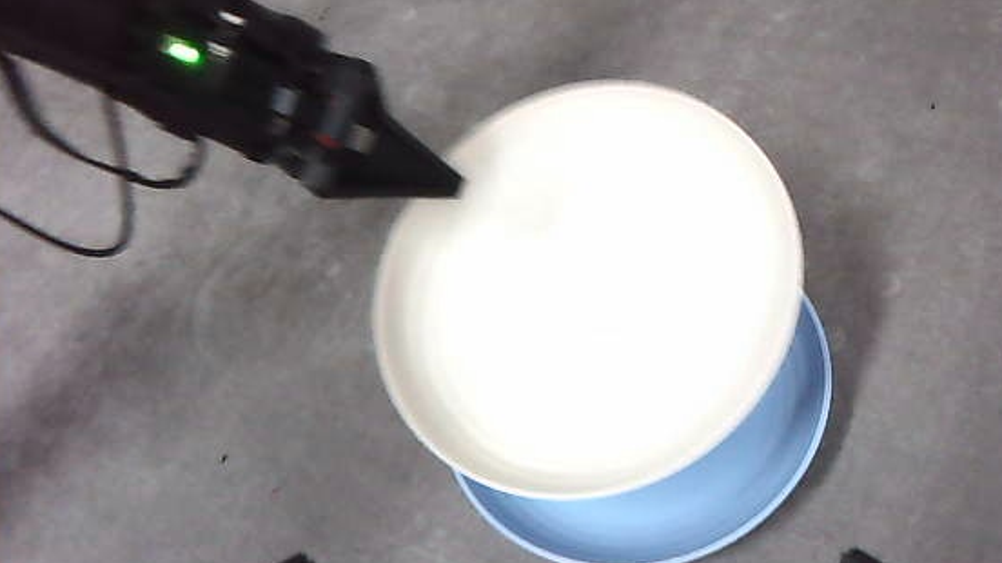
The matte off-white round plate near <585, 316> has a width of 19.2cm.
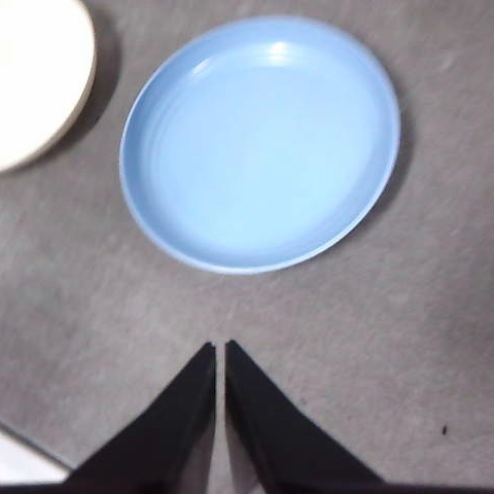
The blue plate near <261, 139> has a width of 19.8cm.
